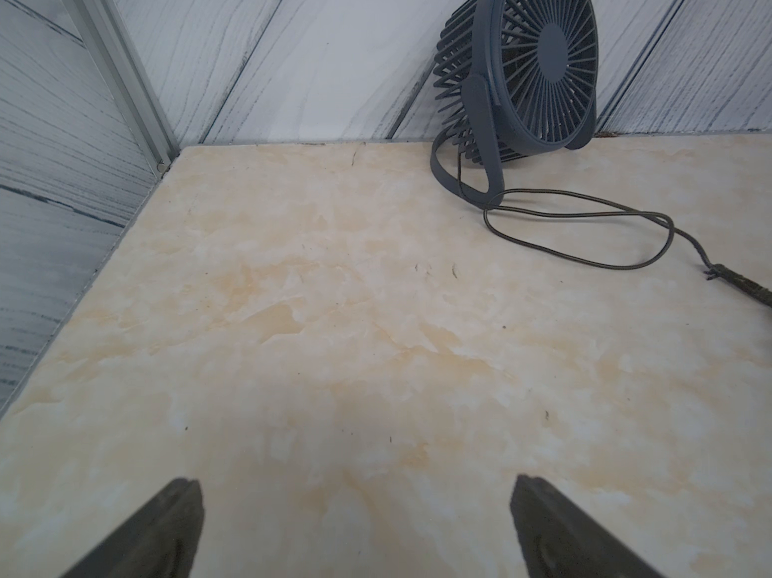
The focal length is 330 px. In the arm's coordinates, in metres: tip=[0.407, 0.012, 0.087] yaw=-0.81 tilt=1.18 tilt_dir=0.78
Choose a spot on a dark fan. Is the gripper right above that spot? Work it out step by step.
Dark fan: pixel (515, 59)
Where the gripper would land: (351, 527)
Error right in the picture ≈ 0.126 m
Error up in the picture ≈ 0.256 m
Picture right, in the arm's axes = (cos(yaw), sin(yaw)) = (cos(-0.81), sin(-0.81)) = (0.689, -0.724)
Picture up, in the arm's axes = (-sin(yaw), cos(yaw)) = (0.724, 0.689)
Move = error right × picture right + error up × picture up = 0.126 × (0.689, -0.724) + 0.256 × (0.724, 0.689) = (0.272, 0.085) m
New position = tip + move = (0.407, 0.012) + (0.272, 0.085) = (0.679, 0.097) m
Length of the move = √(0.272² + 0.085²) = 0.285 m
Lined up (within 0.02 m)? 0.285 ≥ 0.02, so no
